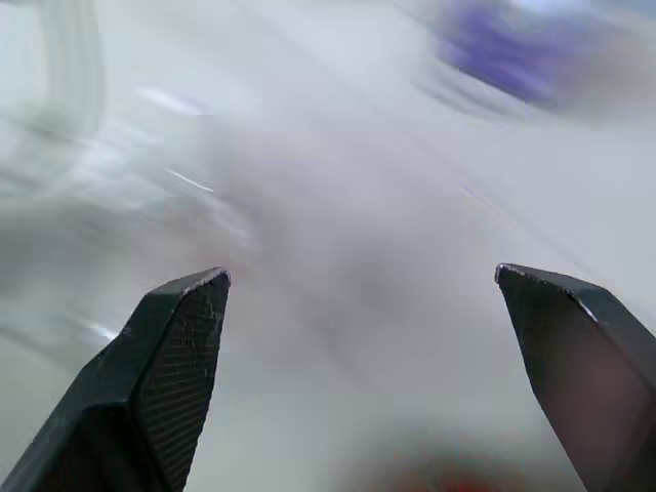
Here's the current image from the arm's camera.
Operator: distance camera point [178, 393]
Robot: 6.7 centimetres.
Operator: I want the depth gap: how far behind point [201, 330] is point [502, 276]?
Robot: 2.3 centimetres.
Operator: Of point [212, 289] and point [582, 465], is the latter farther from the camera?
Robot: No.
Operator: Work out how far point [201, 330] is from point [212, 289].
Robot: 1.2 centimetres.
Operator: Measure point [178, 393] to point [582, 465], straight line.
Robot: 7.0 centimetres.
